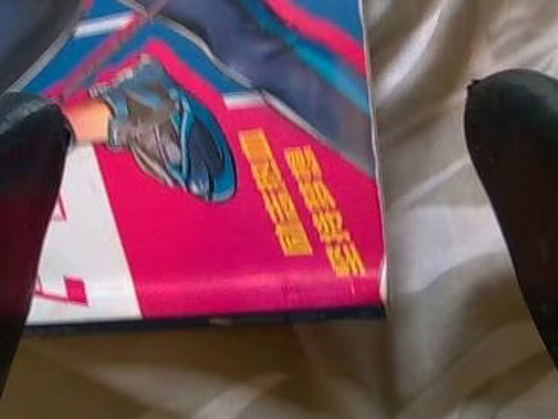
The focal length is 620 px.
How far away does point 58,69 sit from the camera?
0.486ft

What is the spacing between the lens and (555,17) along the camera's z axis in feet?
0.445

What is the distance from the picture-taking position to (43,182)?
0.293ft

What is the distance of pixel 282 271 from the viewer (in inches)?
4.96

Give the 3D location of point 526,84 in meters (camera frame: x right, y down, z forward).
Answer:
(0.034, -0.017, 0.084)

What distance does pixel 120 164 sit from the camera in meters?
0.139

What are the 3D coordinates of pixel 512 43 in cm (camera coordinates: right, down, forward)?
(5.3, -3.7, 13.7)

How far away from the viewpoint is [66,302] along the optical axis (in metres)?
0.136

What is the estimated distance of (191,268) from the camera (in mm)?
131

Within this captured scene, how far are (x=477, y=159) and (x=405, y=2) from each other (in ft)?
0.182

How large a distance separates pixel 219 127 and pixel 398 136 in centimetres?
4.0

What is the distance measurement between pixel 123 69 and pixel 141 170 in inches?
1.03

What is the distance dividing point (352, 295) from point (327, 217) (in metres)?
0.016

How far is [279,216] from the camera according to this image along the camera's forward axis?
0.128 m

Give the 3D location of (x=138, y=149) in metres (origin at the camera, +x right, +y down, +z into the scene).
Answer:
(-0.032, -0.014, 0.139)

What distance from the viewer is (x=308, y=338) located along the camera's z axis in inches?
5.30

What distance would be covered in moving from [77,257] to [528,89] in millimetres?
100

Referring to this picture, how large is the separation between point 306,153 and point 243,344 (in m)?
0.044
